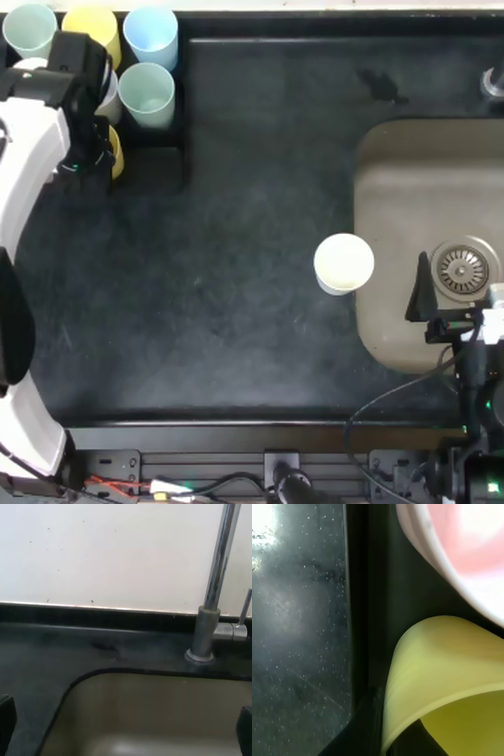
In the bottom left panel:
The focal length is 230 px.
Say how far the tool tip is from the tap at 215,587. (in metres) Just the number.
0.329
